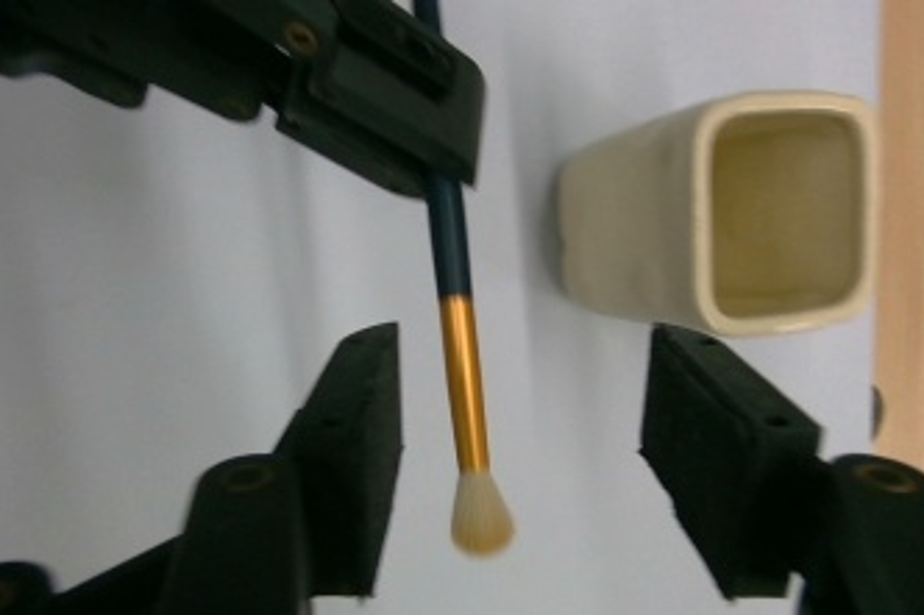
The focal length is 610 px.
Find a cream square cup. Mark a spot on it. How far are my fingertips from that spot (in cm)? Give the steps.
Where the fingertips would meet: at (519, 368), depth ~ 11.2 cm
Cream square cup: at (658, 210), depth ~ 21.4 cm
Forward = object depth - fingertip depth = 21.4 - 11.2 = 10.2 cm
Right of the fingertips ~ 5.7 cm
Down from the fingertips ~ -5.0 cm
Total distance = sqrt(forward**2 + right**2 + down**2) = sqrt(10.2**2 + 5.7**2 + (-5.0)**2) = 12.7 cm
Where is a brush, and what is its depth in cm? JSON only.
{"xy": [449, 262], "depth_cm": 12.9}
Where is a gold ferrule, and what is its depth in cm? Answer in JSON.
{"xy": [457, 324], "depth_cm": 12.7}
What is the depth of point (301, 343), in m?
0.268
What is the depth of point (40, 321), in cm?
23.6
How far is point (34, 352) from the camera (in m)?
0.236
